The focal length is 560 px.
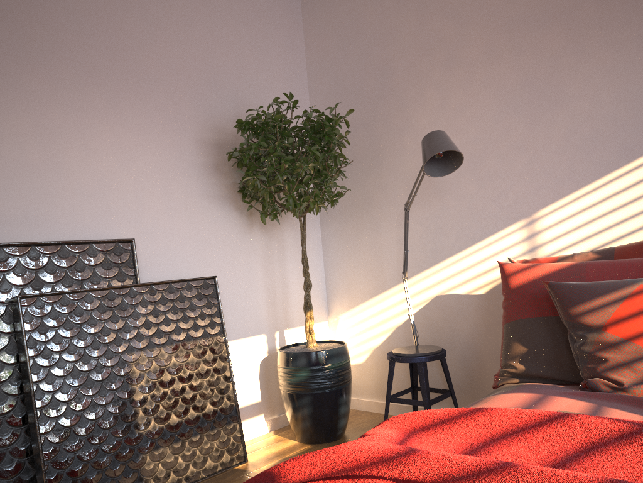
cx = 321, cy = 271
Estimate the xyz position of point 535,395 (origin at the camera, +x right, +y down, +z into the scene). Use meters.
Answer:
(0.70, 0.40, 1.82)

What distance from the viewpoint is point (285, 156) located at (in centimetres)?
292

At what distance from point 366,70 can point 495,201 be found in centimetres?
125

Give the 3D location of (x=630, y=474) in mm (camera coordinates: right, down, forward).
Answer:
(594, 389, 1071)

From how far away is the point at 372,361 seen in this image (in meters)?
3.74

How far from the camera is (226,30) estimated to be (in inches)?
135

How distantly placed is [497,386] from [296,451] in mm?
1316

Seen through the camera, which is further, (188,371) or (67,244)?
(188,371)

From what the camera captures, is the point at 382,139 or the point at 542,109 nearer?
the point at 542,109

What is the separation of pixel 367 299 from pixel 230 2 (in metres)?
2.07

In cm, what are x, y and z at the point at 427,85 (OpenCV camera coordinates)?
(63, -110, 330)

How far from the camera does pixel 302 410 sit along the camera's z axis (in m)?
3.15

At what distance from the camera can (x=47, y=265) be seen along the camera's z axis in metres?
2.50

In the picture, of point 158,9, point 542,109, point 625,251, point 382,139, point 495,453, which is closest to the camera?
point 495,453

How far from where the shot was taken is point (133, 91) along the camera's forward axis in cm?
294

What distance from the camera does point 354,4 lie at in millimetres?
3619

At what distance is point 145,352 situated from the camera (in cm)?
270

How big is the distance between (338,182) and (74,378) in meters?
2.13

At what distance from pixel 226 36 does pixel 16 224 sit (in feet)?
5.71

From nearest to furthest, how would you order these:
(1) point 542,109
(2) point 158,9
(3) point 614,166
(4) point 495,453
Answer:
(4) point 495,453, (3) point 614,166, (1) point 542,109, (2) point 158,9

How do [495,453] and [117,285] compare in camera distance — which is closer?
[495,453]

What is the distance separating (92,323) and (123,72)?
4.36 feet

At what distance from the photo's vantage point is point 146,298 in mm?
2755
